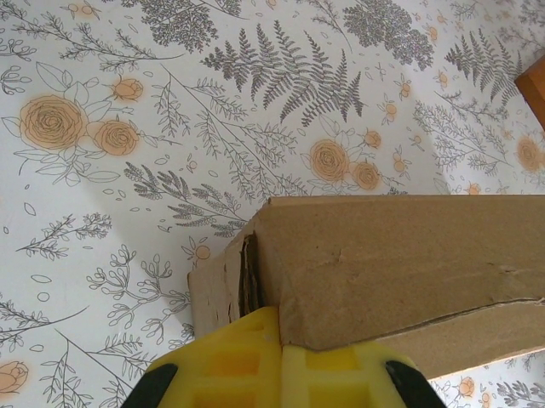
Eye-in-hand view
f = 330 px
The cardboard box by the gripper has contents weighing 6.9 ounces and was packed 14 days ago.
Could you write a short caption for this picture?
A yellow gripper reaches a brown cardboard box on a surface with a botanical print.
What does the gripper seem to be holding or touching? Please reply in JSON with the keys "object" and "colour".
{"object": "cardboard box", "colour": "brown"}
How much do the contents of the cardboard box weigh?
6.9 ounces
Please report the left/right offset of the box at (x=400, y=264) from the gripper. In millimeters, please.
34 millimetres right.
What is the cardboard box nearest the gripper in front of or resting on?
It is against a white surface patterned with ferns, leaves and peach-coloured flowers.
